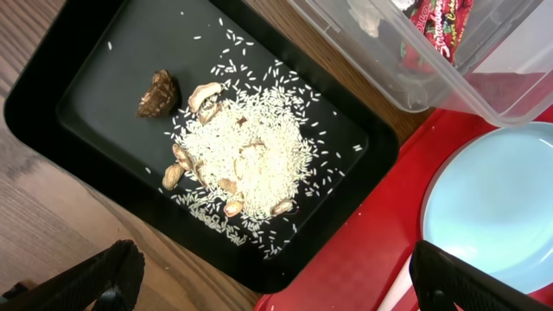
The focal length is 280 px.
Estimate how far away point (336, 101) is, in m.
0.252
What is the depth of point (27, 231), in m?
0.268
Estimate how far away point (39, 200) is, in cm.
26.3
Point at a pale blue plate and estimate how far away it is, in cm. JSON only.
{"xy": [488, 211], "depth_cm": 28.9}
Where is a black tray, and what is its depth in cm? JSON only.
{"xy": [72, 102], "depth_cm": 24.6}
